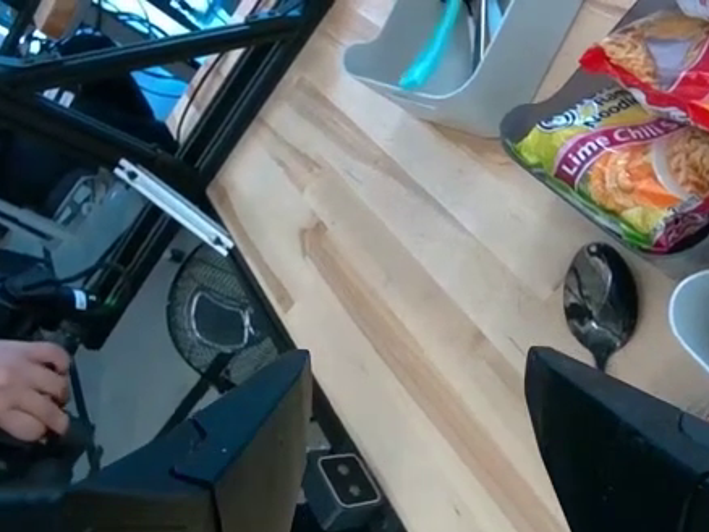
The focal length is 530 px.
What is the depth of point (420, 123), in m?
0.47
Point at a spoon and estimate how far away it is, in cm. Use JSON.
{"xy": [599, 299], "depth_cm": 31.4}
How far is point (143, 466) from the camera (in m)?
0.06
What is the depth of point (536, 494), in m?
0.33
